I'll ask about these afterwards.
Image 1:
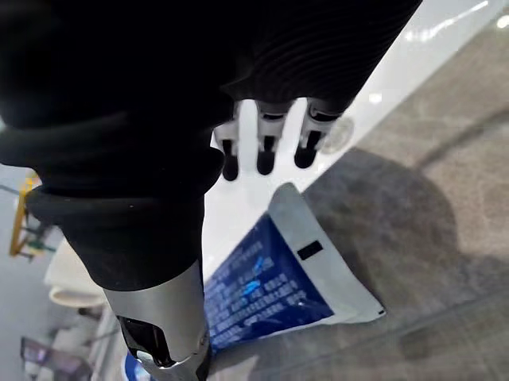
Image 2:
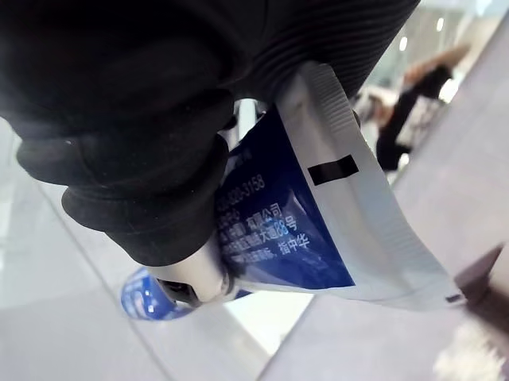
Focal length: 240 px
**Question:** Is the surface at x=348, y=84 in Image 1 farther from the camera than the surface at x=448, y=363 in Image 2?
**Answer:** no

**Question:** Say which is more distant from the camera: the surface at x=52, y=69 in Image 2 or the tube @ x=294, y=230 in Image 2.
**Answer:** the tube @ x=294, y=230 in Image 2

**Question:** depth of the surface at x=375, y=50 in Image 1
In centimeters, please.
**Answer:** about 6.2 cm

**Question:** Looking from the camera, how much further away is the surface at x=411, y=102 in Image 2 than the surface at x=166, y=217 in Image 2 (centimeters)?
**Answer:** about 28.6 cm

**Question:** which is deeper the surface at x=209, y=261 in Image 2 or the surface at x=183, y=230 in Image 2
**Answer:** the surface at x=209, y=261 in Image 2

